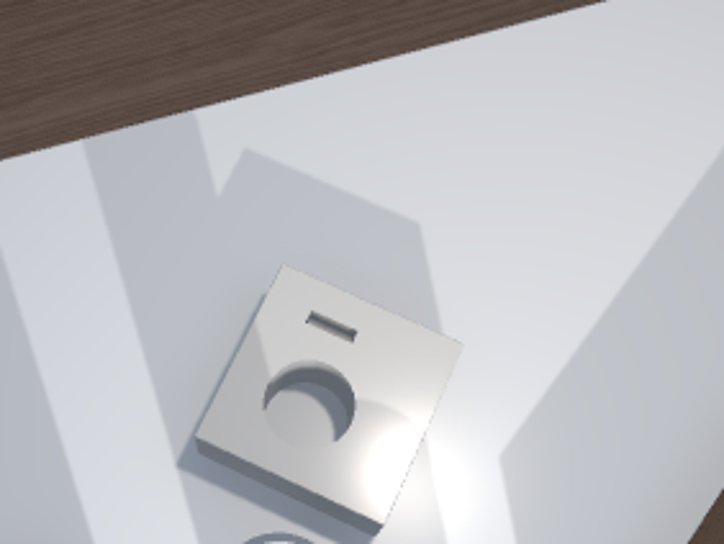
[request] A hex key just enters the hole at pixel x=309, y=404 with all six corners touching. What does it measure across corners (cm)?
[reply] 4.7
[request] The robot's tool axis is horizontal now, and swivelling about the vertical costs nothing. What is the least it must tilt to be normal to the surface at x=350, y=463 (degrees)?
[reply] 90
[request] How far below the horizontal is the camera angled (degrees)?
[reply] 67
